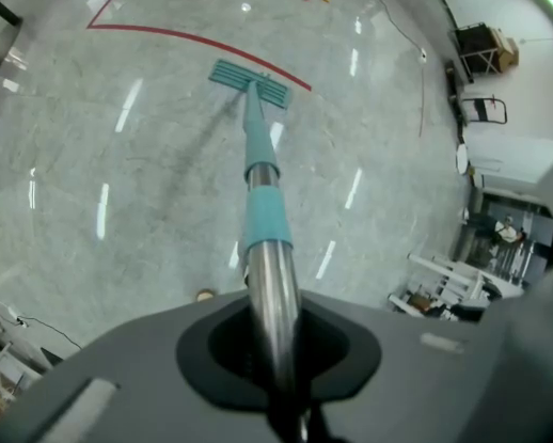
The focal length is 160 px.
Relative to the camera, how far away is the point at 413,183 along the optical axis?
1.088 m

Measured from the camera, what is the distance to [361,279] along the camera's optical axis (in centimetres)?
109.8

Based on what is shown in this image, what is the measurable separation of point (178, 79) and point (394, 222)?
1.531 metres

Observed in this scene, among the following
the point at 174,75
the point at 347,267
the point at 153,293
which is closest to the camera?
the point at 174,75

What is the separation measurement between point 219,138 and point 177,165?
7.40 inches

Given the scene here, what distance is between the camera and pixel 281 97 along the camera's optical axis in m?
0.568

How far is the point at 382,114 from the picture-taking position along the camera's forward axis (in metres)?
0.798

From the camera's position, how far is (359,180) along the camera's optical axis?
2.765 feet

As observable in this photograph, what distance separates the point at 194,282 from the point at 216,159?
1.785 feet

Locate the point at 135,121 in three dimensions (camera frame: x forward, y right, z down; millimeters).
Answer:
(399, -513, -364)

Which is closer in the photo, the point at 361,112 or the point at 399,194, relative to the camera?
the point at 361,112

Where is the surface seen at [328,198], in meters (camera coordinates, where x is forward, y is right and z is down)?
(0.791, 0.263, -0.118)

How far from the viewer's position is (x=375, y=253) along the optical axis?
107.9 cm

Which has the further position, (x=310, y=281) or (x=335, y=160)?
(x=310, y=281)

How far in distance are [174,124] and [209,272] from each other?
627 millimetres

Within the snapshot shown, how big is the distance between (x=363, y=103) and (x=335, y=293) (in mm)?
1200

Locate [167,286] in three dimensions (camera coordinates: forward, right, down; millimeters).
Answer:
(612, -490, 302)

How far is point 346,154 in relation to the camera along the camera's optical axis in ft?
2.506

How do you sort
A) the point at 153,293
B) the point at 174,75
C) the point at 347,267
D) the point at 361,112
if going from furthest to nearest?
the point at 347,267 → the point at 361,112 → the point at 153,293 → the point at 174,75

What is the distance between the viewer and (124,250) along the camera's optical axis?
50.3cm

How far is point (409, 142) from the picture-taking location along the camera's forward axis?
96.1 cm

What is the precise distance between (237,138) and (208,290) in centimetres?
68.9
